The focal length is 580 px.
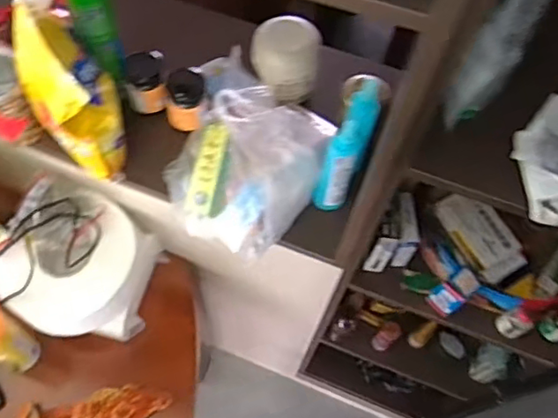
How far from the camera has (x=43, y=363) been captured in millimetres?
1028

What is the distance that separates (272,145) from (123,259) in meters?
0.345

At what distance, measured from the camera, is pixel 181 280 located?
1095 millimetres

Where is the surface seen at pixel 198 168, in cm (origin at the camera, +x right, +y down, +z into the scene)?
(-12.2, -6.2, 86.5)

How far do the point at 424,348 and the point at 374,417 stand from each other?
1.249 feet

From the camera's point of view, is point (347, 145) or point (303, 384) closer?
point (347, 145)

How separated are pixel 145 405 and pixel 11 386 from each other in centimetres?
24.6

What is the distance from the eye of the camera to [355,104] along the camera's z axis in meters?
0.785

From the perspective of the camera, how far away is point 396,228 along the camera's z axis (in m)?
0.880

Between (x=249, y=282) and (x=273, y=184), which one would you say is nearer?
(x=273, y=184)

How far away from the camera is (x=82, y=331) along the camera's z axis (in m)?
0.951

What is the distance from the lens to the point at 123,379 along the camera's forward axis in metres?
1.060

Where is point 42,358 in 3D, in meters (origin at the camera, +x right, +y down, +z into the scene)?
(-0.420, 0.263, 1.026)

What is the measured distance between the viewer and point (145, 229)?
1046 mm

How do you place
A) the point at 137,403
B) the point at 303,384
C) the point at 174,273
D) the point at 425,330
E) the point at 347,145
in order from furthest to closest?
1. the point at 303,384
2. the point at 425,330
3. the point at 174,273
4. the point at 137,403
5. the point at 347,145

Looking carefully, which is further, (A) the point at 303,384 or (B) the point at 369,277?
(A) the point at 303,384

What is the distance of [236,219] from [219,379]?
3.336 feet

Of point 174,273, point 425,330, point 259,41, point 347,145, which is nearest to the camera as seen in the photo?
point 347,145

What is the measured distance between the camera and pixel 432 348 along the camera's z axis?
1.286 meters

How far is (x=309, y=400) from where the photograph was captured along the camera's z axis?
5.412 ft

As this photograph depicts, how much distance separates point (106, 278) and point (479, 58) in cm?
67.8

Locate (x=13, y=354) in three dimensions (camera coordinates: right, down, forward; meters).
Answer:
(-0.423, 0.229, 0.917)

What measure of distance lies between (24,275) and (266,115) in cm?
45.6
